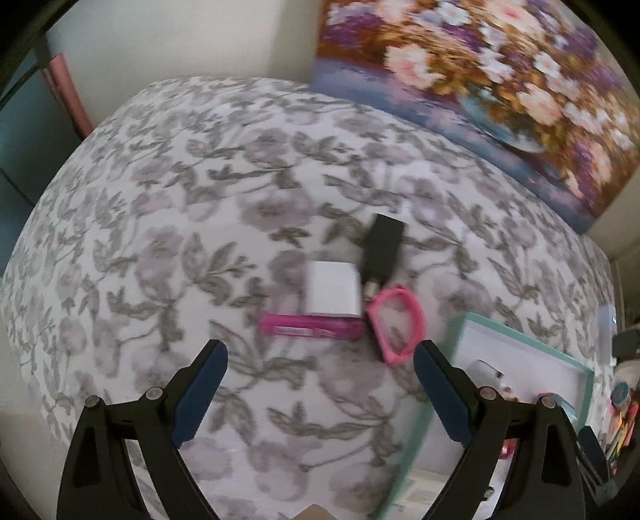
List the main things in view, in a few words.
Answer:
Floral tablecloth, flower painting, white block, magenta bar, black item, pink loop, teal-rimmed tray, gripper
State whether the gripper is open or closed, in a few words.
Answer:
It is open
distance the spot near (168, 224) and the white block near (334, 289)
Use millimeters. Digits only.
Answer:
194
I'm checking: the white block near (334, 289) further than 100 mm from the camera? Answer yes or no.
Answer:
Yes.
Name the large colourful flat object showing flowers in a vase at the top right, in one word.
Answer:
Painting
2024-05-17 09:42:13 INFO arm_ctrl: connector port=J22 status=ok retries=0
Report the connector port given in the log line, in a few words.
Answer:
J22
What is the depth value of the surface at (264, 381), in millimeters? Digits only.
Answer:
184
Need the closer of the surface at (333, 125) and the spot near (168, 224) to the camera.
Answer:
spot near (168, 224)
